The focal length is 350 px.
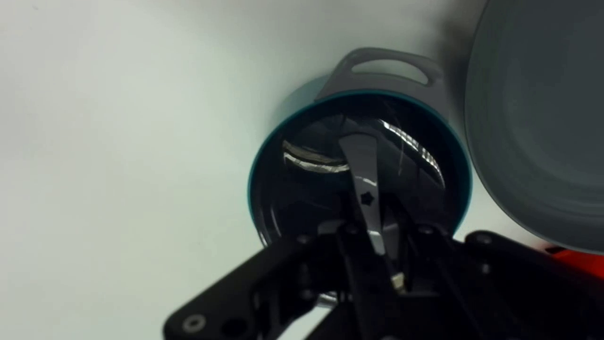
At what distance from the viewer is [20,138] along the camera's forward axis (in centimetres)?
26.0

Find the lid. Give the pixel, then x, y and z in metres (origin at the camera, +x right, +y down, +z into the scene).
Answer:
(302, 198), at (-0.001, 0.015, 0.190)

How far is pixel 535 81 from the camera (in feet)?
0.748

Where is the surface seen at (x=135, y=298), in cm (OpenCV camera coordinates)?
(-15.7, 11.8, 32.2)

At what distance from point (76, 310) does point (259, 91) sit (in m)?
0.280

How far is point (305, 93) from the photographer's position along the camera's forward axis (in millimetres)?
240

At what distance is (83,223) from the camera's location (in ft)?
0.951

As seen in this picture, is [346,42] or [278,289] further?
[346,42]

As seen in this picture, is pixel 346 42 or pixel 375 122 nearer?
pixel 375 122

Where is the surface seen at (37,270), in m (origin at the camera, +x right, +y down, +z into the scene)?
(-0.241, 0.090, 0.313)

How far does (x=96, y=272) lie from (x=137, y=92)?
175 millimetres

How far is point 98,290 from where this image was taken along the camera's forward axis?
1.049ft

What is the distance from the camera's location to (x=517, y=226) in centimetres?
27.9

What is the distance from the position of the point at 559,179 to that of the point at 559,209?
21 mm

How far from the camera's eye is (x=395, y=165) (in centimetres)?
18.5

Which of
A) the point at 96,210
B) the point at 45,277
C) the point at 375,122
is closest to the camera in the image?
the point at 375,122

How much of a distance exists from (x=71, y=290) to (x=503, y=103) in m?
0.392

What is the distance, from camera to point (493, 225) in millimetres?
279
